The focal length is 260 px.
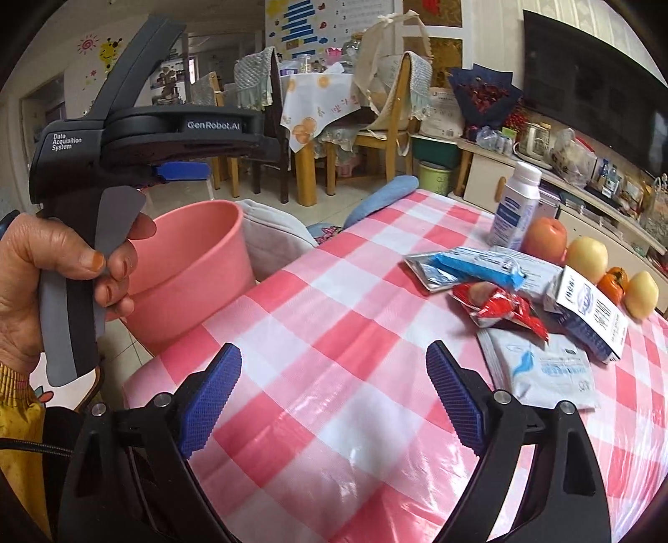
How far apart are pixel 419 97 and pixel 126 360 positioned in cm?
175.9

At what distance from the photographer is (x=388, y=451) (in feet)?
0.470

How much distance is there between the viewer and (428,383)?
183 millimetres

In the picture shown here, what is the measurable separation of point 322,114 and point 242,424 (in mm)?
1366

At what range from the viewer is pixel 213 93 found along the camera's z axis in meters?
1.134

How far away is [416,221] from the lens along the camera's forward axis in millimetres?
387

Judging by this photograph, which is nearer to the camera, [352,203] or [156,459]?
[156,459]

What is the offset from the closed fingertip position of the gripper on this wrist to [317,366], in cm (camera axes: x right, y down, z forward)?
(-1.6, 3.6, 7.0)

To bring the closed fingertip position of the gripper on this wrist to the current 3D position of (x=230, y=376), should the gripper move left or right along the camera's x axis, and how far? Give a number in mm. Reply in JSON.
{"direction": "left", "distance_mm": 47}

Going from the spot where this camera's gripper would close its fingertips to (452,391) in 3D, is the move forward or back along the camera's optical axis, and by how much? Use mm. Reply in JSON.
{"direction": "back", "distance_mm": 45}

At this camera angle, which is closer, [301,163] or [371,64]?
[371,64]

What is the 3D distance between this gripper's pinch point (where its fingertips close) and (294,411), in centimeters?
7.9

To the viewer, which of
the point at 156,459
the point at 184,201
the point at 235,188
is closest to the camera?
the point at 156,459

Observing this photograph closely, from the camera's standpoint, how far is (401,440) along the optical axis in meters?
0.149

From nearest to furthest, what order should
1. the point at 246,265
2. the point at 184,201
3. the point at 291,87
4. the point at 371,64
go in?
1. the point at 246,265
2. the point at 371,64
3. the point at 291,87
4. the point at 184,201

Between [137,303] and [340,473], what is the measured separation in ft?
0.695

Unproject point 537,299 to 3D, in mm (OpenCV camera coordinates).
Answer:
(236, 27, 231)

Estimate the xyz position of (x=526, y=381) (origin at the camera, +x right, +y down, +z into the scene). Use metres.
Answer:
(0.153, 0.085, 0.151)

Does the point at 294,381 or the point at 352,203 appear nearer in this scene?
the point at 294,381

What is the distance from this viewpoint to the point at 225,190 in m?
1.766

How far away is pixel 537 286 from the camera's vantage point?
0.236 metres

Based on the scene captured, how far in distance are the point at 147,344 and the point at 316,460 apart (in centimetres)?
21.6

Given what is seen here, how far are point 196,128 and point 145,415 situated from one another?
118 mm

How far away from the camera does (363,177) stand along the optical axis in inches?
69.67

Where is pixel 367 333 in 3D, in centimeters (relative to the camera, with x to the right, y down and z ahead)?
(2.8, 5.1, 22.5)

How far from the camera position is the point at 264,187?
1.724 m

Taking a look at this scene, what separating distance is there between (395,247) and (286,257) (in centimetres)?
15.3
